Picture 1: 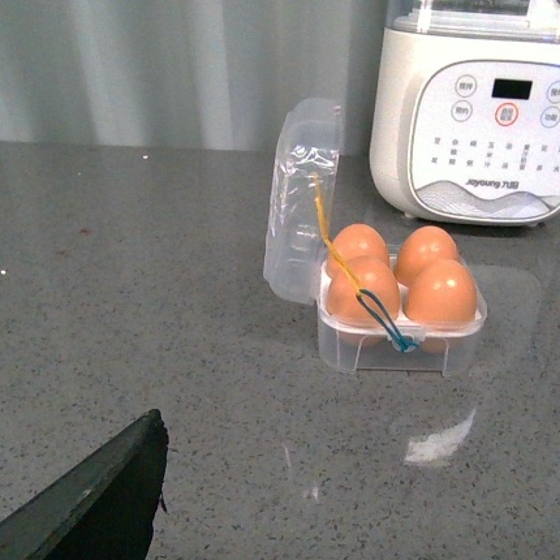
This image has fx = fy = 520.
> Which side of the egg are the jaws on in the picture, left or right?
left
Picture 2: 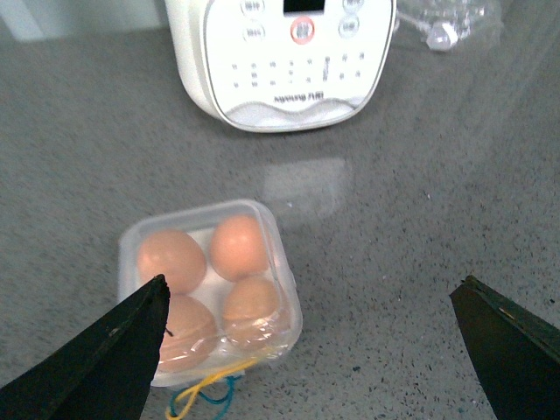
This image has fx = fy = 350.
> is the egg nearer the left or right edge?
left
